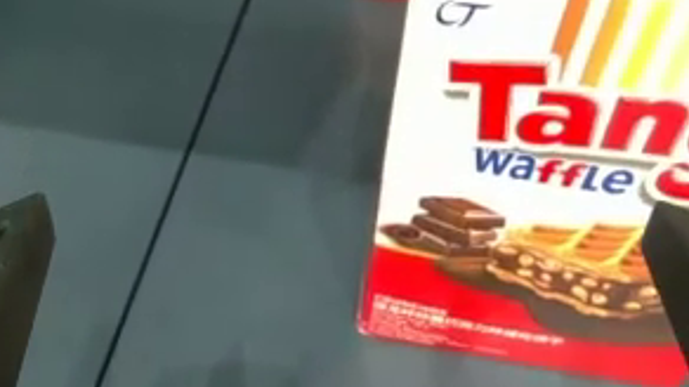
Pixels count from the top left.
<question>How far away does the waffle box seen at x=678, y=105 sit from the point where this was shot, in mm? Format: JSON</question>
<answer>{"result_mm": 154}</answer>
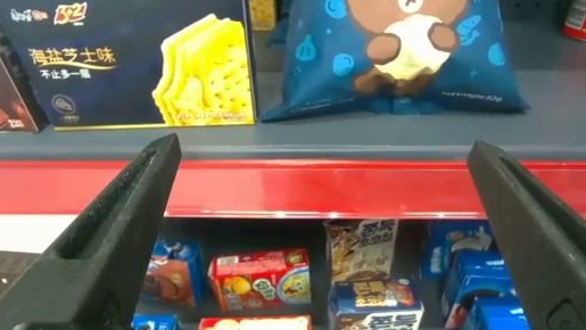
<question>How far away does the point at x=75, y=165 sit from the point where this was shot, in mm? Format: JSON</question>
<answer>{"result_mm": 283}</answer>
